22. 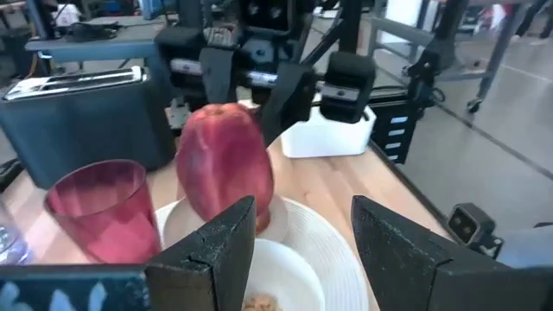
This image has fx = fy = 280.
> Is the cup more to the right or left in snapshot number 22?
Left
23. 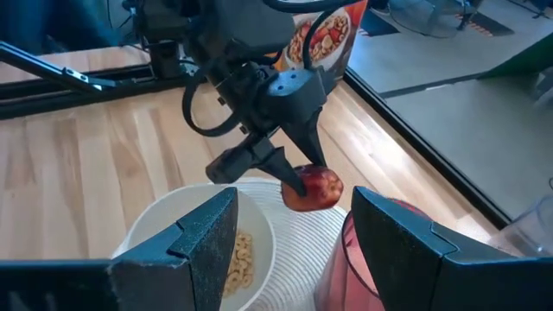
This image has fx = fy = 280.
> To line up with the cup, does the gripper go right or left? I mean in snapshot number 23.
Right
